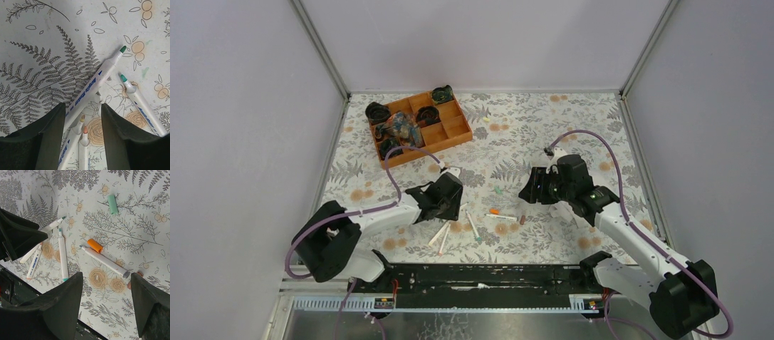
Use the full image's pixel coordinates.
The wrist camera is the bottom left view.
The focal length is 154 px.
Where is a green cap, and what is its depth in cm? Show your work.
Pixel: (112, 204)
Edges: (110, 194), (114, 214)
Size in the image = sqrt((114 - 110)^2 + (214 - 194)^2) = 20 px
True size: about 3.5 cm
Distance from the camera = focal length * true size / size in the image = 154 * 3.5 / 20 = 26.9 cm
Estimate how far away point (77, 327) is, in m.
0.34
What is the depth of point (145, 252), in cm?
24.5
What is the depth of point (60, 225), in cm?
32.8
